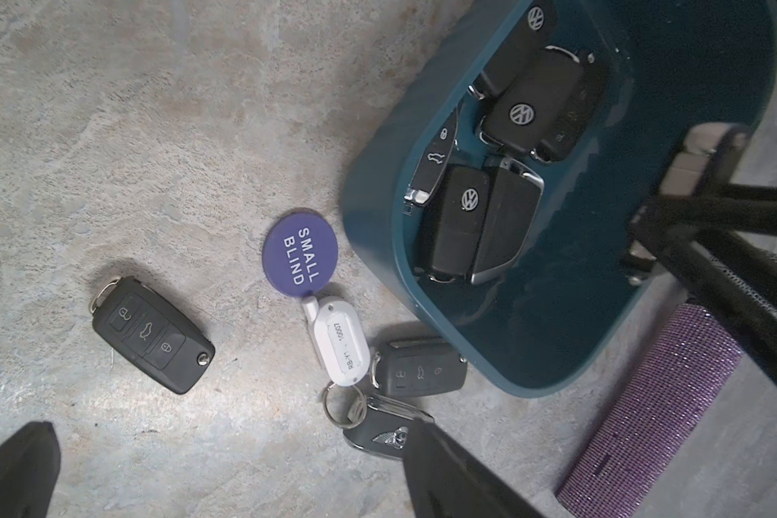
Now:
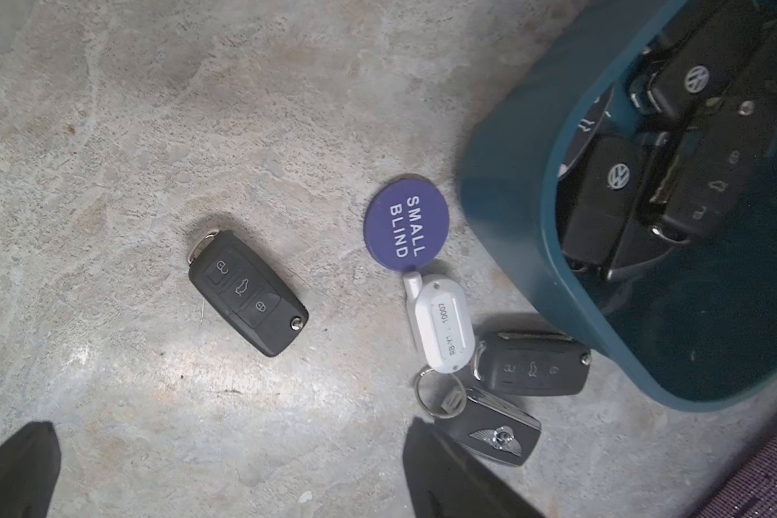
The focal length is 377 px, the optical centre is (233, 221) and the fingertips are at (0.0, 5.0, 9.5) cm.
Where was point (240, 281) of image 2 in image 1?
[144, 325]
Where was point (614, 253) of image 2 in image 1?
[473, 264]
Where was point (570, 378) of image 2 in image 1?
[452, 376]
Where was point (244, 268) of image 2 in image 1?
[147, 312]
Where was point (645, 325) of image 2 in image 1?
[509, 323]
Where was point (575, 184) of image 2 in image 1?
[436, 208]
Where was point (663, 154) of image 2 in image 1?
[505, 178]
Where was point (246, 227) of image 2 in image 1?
[150, 271]
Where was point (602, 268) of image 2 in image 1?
[467, 277]
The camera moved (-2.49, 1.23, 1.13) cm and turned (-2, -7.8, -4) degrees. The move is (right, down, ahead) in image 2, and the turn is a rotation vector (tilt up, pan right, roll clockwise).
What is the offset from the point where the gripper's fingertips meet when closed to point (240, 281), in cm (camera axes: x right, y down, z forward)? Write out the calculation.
In image 1: (144, 325)
Lens distortion: small
With the camera's turn undone = (144, 325) rotated by (2, 7.8, 4) degrees = (191, 304)
Shift in x = 191 − 240 = -49 px
Pixels from centre = 191 − 233 = -42 px
Depth = (focal length × move right − pixels from centre × move ahead) / shift = (377 × (-2.49) − (-42) × 1.13) / (-49) = (-938.73 − (-47.46)) / (-49) = -891.27 / (-49) = 18.2 cm
Right of the camera ≈ 0.4 cm
Down from the camera ≈ 2.7 cm
From the fingertips = (right, down, depth) − fingertips = (0.4, 2.7, 18.2) − (0.0, 5.0, 9.5) = (0.4, -2.3, 8.7) cm
Would the fingertips close on that exact spot? no
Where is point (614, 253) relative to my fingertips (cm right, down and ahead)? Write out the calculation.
In image 1: (473, 264)
Lens distortion: small
With the camera's turn undone = (473, 264) rotated by (2, 7.8, 4) degrees = (547, 275)
Shift in x = 547 − 614 = -67 px
Pixels from centre = 547 − 233 = 314 px
Depth = (focal length × move right − pixels from centre × move ahead) / shift = (377 × (-2.49) − 314 × 1.13) / (-67) = (-938.73 − 354.82) / (-67) = -1293.55 / (-67) = 19.3 cm
Right of the camera ≈ 19.6 cm
Down from the camera ≈ 1.5 cm
From the fingertips = (right, down, depth) − fingertips = (19.6, 1.5, 19.3) − (0.0, 5.0, 9.5) = (19.6, -3.5, 9.8) cm
Would the fingertips close on that exact spot? no
